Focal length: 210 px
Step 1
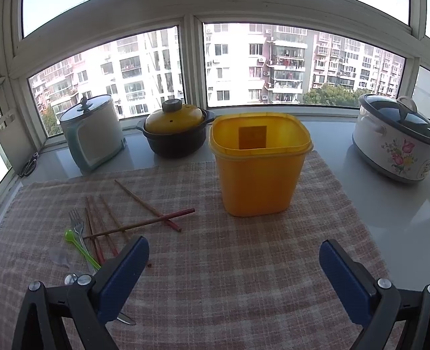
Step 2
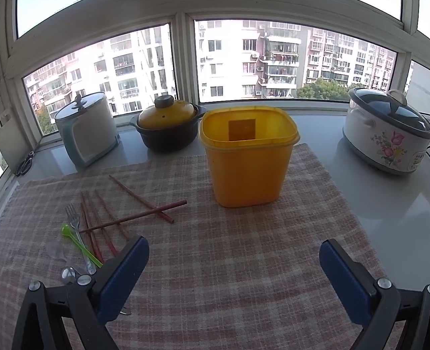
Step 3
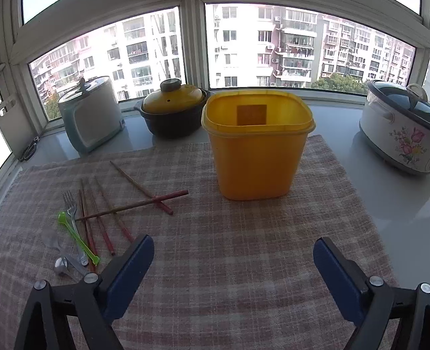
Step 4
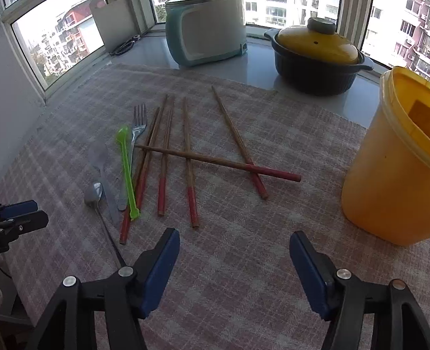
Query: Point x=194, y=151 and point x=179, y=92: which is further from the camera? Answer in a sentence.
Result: Given point x=194, y=151 and point x=179, y=92, the farther one from the lens is point x=179, y=92.
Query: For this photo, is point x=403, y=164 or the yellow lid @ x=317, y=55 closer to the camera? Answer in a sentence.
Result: Between point x=403, y=164 and the yellow lid @ x=317, y=55, the one that comes first in depth is point x=403, y=164.
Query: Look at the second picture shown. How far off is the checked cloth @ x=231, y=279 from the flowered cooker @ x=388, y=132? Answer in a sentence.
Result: Measured point to point, the flowered cooker @ x=388, y=132 and the checked cloth @ x=231, y=279 are 43.2 centimetres apart.
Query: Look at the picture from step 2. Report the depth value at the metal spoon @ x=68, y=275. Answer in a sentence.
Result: The metal spoon @ x=68, y=275 lies at roughly 25.9 centimetres from the camera.
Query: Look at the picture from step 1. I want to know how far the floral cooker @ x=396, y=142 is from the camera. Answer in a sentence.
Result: Relative to the camera, the floral cooker @ x=396, y=142 sits at a depth of 31.1 centimetres.
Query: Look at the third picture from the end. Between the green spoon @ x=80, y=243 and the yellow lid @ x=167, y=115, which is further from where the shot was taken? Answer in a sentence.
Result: Of the yellow lid @ x=167, y=115 and the green spoon @ x=80, y=243, the more distant from the viewpoint is the yellow lid.
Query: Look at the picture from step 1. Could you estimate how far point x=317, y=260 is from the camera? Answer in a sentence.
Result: The distance between the lens and point x=317, y=260 is 26.2 centimetres.
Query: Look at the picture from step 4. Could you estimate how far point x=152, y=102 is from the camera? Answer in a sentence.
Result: From where the picture was taken, point x=152, y=102 is about 33.8 centimetres away.
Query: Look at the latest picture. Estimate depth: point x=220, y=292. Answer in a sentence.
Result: Point x=220, y=292 lies at roughly 17.0 centimetres from the camera.
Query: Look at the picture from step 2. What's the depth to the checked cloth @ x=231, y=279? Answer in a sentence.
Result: The range from the camera to the checked cloth @ x=231, y=279 is 25.8 centimetres.
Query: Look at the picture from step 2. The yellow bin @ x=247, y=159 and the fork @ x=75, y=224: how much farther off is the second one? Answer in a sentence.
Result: Relative to the yellow bin @ x=247, y=159, the fork @ x=75, y=224 is further back by 6.7 centimetres.
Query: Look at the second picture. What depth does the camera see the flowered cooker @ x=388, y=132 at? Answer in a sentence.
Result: The distance from the camera to the flowered cooker @ x=388, y=132 is 32.3 centimetres.
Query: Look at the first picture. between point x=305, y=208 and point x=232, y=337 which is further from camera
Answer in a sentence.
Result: Of point x=305, y=208 and point x=232, y=337, the one with the larger depth is point x=305, y=208.
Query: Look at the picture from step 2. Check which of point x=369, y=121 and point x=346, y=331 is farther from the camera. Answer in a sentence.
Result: Of point x=369, y=121 and point x=346, y=331, the more remote from the camera is point x=369, y=121.
